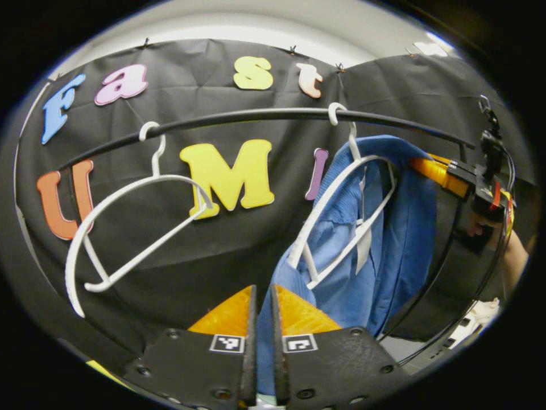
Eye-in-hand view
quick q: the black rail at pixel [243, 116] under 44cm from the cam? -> yes
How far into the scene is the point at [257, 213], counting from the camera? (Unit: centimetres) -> The camera is 68.4cm from the point at [257, 213].
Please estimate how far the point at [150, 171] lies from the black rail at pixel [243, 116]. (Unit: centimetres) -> Around 47.0cm, point to point.
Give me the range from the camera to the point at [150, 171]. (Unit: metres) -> The depth is 0.485m.
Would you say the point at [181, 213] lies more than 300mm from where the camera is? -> yes
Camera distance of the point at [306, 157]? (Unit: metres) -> Its depth is about 0.772m.
